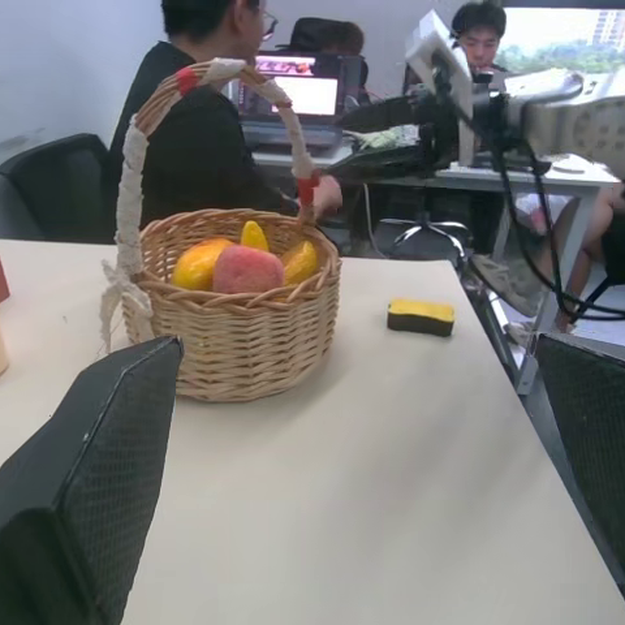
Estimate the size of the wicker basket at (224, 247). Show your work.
Physical size ≈ 25.6 cm
Edge pixels: (210, 400), (243, 63)
Apparent size = √((243 − 210)² + (400 − 63)²) = 339 px
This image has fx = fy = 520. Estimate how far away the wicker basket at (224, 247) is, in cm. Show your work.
Distance = focal length × physical size / apparent size = 520 × 25.6 / 339 = 39.3 cm
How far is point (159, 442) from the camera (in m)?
0.087
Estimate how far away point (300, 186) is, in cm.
46.5
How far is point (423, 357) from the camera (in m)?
0.518
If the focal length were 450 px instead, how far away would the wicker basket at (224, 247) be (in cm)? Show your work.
Distance = focal length × physical size / apparent size = 450 × 25.6 / 339 = 34.0 cm
